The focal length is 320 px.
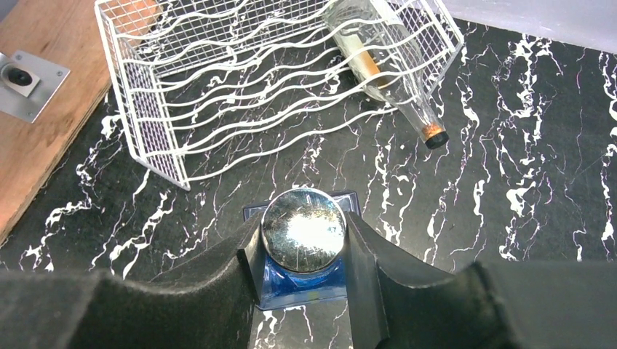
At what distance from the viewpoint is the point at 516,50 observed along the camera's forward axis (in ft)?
1.675

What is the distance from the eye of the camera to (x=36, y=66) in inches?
19.10

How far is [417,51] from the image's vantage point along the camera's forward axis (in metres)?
0.404

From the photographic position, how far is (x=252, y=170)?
0.454m

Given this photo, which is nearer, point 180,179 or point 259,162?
point 180,179

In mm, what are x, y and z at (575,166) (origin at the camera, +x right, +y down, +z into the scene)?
(389, -17, 455)

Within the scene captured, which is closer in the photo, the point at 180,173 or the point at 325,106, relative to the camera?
the point at 180,173

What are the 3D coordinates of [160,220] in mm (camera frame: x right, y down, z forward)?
(-205, 59, 434)

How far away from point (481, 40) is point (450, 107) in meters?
0.141

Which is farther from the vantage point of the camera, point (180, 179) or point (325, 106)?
point (325, 106)

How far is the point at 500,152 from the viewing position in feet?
1.512

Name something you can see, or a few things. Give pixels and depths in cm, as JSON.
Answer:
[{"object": "rack", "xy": [240, 80], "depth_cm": 49.4}]

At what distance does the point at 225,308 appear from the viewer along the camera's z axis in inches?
2.85

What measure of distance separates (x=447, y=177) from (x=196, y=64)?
0.421m

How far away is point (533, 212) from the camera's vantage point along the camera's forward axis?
1.430 ft

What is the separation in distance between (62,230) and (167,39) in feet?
1.084

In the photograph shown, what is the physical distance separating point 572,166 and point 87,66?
0.749m

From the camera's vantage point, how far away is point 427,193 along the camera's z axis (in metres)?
0.444
